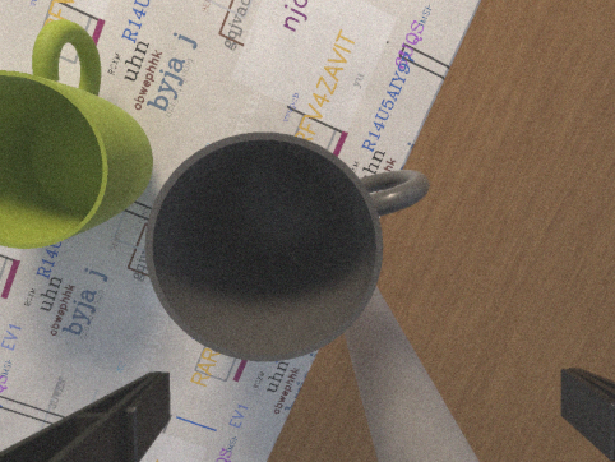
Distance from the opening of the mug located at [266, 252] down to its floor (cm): 11 centimetres
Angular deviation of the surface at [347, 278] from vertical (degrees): 2°
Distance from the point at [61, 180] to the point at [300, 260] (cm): 15 centimetres
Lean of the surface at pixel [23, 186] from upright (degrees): 5°
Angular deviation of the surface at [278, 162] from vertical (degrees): 90°
